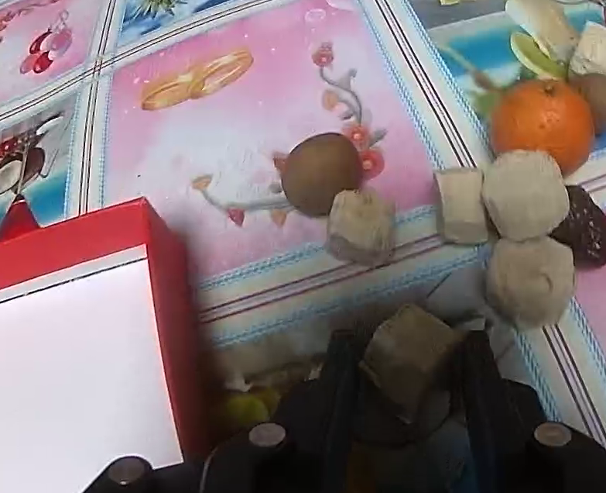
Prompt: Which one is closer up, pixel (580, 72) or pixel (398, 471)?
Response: Pixel (398, 471)

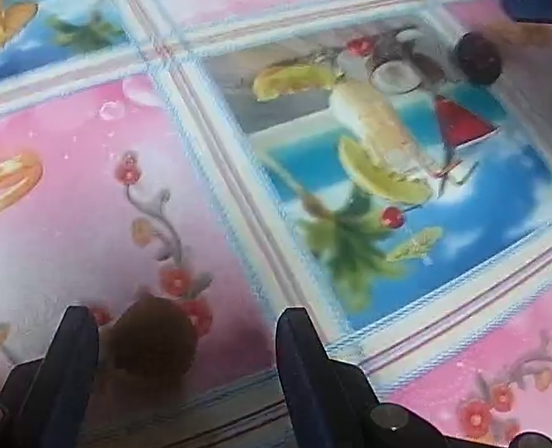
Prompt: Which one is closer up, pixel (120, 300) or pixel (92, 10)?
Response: Pixel (120, 300)

